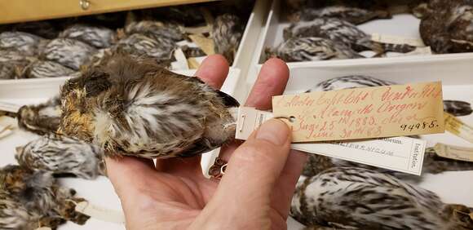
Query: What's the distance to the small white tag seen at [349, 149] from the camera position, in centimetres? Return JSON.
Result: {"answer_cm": 28.5}
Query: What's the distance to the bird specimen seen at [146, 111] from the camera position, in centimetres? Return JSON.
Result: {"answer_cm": 28.1}
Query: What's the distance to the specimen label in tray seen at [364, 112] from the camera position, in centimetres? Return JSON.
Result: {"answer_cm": 28.0}
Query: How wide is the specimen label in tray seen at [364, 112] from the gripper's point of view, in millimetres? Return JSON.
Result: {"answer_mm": 23}
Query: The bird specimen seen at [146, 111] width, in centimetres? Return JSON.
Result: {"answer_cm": 4.6}
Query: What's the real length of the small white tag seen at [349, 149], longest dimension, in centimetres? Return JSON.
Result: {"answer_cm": 8.9}
